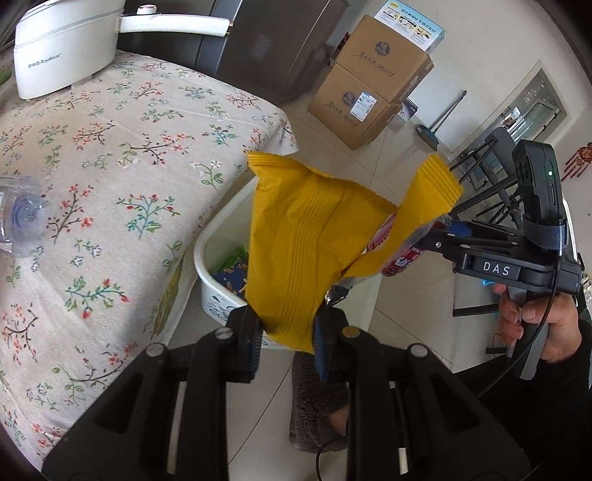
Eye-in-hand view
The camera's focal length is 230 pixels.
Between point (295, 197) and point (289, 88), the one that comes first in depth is point (295, 197).
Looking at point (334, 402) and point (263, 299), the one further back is point (334, 402).
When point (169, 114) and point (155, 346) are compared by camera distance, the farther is point (169, 114).
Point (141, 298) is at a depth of 13.3 cm.
